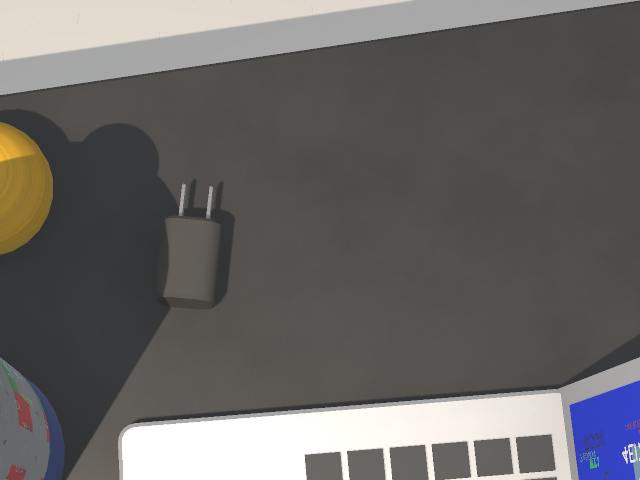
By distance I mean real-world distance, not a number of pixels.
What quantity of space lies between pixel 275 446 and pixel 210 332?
6.3 cm

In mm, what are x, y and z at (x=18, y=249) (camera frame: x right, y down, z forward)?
(-142, 4, 664)

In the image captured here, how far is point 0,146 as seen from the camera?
0.620 meters

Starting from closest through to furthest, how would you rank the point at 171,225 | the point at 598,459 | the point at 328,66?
the point at 598,459 → the point at 171,225 → the point at 328,66

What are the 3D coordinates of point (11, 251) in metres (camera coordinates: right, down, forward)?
(-0.141, 0.005, 0.646)

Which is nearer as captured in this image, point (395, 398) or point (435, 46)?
point (395, 398)

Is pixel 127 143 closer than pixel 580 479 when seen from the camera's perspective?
No

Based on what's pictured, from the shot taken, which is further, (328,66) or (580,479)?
(328,66)

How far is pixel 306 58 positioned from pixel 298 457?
19.5 cm

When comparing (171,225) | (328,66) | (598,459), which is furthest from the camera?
(328,66)

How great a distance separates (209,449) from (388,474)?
8.1 cm

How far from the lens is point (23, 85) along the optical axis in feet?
4.468

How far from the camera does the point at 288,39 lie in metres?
1.377

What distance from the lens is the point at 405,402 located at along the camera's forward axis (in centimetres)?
63.9

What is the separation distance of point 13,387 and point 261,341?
0.144 meters

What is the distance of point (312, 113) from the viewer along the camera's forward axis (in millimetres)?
682

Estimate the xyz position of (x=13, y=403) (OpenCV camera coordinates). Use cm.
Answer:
(-11.5, 6.1, 53.1)

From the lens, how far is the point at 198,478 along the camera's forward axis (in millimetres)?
628

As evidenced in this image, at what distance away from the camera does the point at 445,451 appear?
0.631m

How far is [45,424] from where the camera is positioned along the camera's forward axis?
1.963ft

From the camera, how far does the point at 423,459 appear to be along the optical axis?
0.630m

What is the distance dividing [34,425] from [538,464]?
8.76 inches

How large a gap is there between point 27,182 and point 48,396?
10.0cm
